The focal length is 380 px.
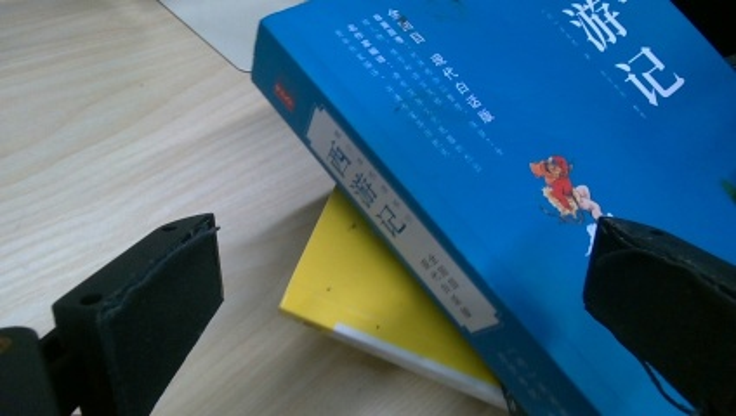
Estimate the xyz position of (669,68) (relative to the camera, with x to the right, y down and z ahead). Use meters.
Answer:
(0.131, -0.061, 0.162)

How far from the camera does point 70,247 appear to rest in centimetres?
16.6

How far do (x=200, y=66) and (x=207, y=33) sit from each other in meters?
0.028

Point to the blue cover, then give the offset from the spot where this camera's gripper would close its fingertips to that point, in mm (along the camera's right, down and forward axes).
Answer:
(485, 130), offset (32, -35, 19)

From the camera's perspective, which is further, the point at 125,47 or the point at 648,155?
the point at 125,47

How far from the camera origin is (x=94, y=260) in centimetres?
16.6

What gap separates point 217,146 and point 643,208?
0.200 meters

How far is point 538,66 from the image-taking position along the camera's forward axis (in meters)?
0.148

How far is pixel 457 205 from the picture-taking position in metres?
0.120

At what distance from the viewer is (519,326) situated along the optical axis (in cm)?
11.3

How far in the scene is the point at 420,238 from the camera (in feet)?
0.402

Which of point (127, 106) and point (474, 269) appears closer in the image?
point (474, 269)

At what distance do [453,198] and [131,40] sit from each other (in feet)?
0.725

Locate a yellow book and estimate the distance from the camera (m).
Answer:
(374, 286), 0.141 m

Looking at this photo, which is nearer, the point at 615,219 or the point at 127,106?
the point at 615,219

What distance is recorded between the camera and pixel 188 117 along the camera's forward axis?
0.211 metres

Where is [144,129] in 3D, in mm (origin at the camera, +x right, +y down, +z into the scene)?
(-119, -43, 201)

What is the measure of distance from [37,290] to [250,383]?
97mm

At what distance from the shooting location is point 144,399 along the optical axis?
0.064 metres
